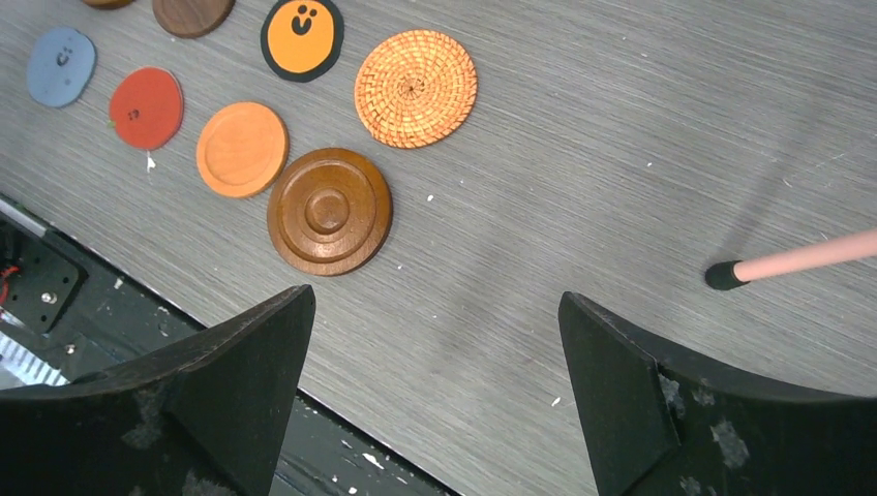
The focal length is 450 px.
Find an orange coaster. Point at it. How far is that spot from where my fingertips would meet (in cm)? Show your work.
Where the fingertips would meet: pixel (432, 300), depth ≈ 14.9 cm
Orange coaster: pixel (242, 150), depth ≈ 40.2 cm
Ahead = object depth - fingertip depth = 40.2 - 14.9 = 25.3 cm
Right of the fingertips ≈ -17.7 cm
Down from the fingertips ≈ -10.7 cm
Straight-line distance = √(ahead² + right² + down²) = √(25.3² + (-17.7)² + (-10.7)²) = 32.7 cm
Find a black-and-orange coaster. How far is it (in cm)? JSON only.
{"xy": [302, 28], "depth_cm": 41.3}
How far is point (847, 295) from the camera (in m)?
0.31
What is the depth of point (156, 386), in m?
0.07
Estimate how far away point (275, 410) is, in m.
0.12
